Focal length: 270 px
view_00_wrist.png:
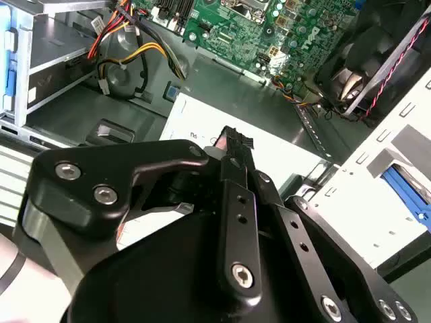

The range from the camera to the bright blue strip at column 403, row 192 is 32.5 centimeters.
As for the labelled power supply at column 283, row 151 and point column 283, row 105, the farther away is point column 283, row 105.
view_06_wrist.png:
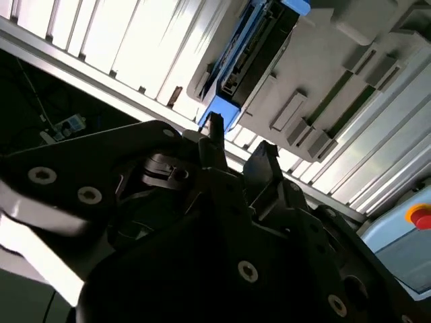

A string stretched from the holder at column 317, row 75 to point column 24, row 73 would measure 126.7 centimeters.
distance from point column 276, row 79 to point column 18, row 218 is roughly 29.7 centimeters
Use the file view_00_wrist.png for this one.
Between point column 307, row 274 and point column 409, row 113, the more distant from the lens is point column 409, row 113.
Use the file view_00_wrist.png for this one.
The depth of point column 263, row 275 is 7.6 centimeters.
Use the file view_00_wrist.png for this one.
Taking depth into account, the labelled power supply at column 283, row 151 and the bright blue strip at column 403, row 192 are 21.0 centimeters apart.
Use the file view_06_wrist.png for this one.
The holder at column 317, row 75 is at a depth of 31.9 centimeters.
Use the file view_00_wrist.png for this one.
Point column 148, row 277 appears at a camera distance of 6.1 centimeters.
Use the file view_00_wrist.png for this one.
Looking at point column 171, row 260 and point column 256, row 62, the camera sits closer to point column 171, row 260.
